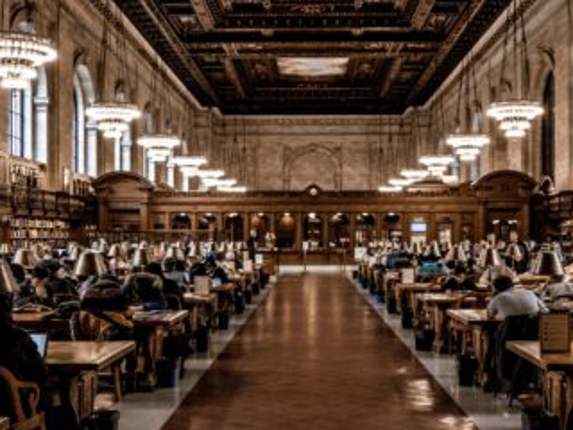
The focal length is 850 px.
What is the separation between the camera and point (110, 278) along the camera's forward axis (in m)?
10.2

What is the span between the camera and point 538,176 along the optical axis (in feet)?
101

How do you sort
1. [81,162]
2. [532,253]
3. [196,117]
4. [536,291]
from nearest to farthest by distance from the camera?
1. [536,291]
2. [532,253]
3. [81,162]
4. [196,117]

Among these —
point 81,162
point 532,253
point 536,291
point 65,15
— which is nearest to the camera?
point 536,291

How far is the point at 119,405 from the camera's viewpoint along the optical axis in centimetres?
762

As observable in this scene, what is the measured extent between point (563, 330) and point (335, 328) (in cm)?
838

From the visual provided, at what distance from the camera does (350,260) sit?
1449 inches

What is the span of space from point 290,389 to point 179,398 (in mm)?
1136

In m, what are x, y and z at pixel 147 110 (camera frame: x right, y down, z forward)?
(-5.81, -4.39, 36.10)

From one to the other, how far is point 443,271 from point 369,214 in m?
20.2

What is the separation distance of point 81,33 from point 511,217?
16.5 metres

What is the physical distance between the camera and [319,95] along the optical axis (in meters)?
43.7

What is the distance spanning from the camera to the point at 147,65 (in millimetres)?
34962

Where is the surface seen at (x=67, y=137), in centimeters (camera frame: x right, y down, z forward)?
(-673, -239, 2651)

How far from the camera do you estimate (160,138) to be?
2554 centimetres

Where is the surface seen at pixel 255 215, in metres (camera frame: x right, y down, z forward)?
(-1.32, 0.04, 36.25)

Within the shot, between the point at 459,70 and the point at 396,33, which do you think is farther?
the point at 459,70

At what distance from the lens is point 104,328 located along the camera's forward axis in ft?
24.2

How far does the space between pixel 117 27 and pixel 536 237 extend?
54.1 feet

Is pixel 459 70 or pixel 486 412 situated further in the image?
pixel 459 70

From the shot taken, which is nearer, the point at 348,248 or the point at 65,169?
the point at 65,169

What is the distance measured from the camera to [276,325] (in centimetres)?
1442

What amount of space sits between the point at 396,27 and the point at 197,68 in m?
10.8
